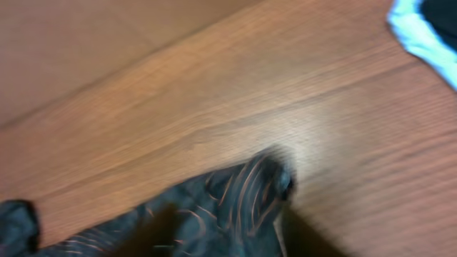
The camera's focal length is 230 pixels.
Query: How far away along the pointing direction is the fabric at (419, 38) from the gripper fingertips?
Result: 207 mm along the approach axis.
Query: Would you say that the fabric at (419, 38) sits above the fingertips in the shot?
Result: Yes.
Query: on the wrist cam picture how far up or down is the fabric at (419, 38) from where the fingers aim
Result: 55 mm up in the wrist view.
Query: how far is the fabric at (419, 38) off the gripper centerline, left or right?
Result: About 217 mm to the right, I think.
